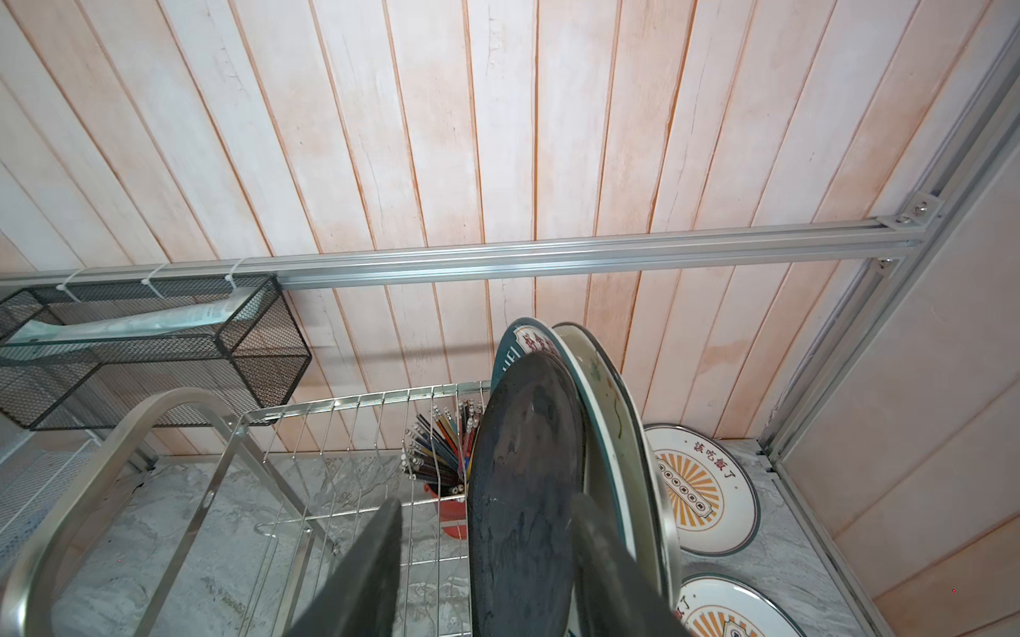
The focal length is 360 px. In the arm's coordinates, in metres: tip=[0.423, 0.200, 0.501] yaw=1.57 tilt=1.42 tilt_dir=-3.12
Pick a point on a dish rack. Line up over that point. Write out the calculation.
Dish rack: at (303, 540)
Going straight down, the gripper lands: below the picture
Error right in the picture ≈ -0.247 m
Error up in the picture ≈ 0.149 m
Picture right, in the arm's axes = (cos(yaw), sin(yaw)) = (cos(1.57), sin(1.57)) = (0.001, 1.000)
Picture up, in the arm's axes = (-sin(yaw), cos(yaw)) = (-1.000, 0.001)
Move = error right * picture right + error up * picture up = -0.247 * (0.001, 1.000) + 0.149 * (-1.000, 0.001) = (-0.149, -0.247) m
Target = tip + move = (0.423, 0.200) + (-0.149, -0.247) = (0.274, -0.047) m
Length of the move = sqrt((-0.149)^2 + (-0.247)^2) = 0.288 m
Lined up before the move (within 0.02 m)? 0.288 >= 0.02, so no
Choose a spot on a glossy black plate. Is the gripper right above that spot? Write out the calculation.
Glossy black plate: at (529, 443)
Going straight down, the gripper lands: below the picture
Error right in the picture ≈ 0.019 m
Error up in the picture ≈ 0.086 m
Picture right, in the arm's axes = (cos(yaw), sin(yaw)) = (cos(1.57), sin(1.57)) = (0.001, 1.000)
Picture up, in the arm's axes = (-sin(yaw), cos(yaw)) = (-1.000, 0.001)
Move = error right * picture right + error up * picture up = 0.019 * (0.001, 1.000) + 0.086 * (-1.000, 0.001) = (-0.086, 0.019) m
Target = tip + move = (0.423, 0.200) + (-0.086, 0.019) = (0.337, 0.219) m
Length of the move = sqrt((-0.086)^2 + 0.019^2) = 0.088 m
Lined up (within 0.02 m)? 0.088 >= 0.02, so no
